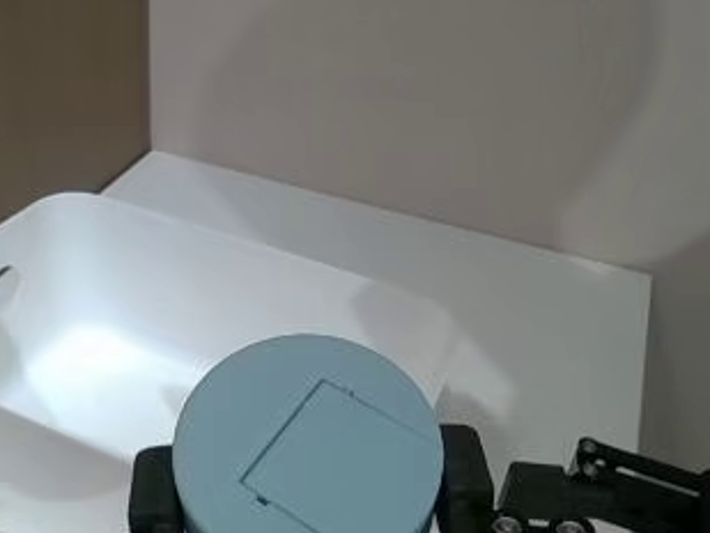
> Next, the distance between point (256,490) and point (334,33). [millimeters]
660 mm.
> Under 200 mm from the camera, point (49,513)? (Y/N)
N.
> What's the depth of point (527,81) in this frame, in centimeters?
75.4 cm.
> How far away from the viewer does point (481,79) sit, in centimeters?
76.5 cm.
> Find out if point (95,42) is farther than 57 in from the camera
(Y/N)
N.
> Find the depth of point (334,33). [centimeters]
78.5 cm.
